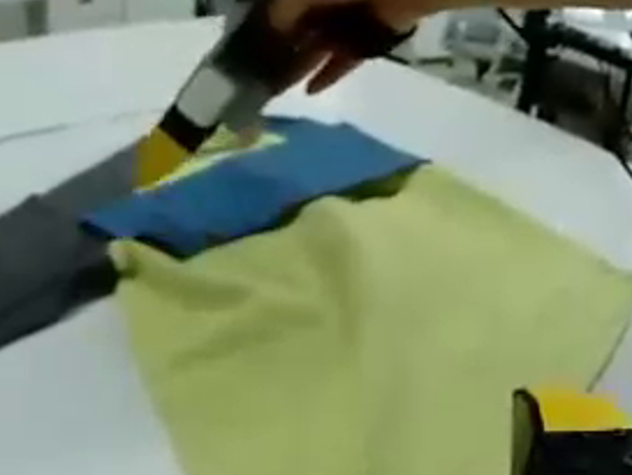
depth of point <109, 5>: 2096 mm
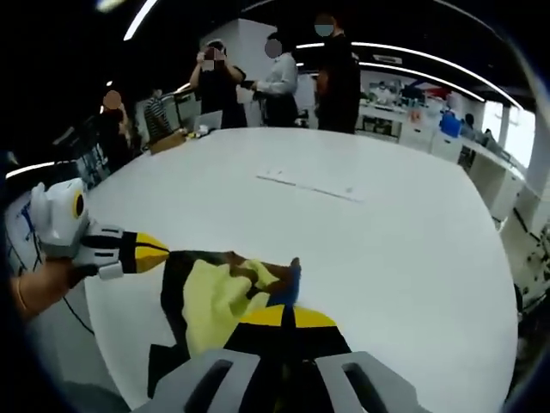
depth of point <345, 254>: 273 mm
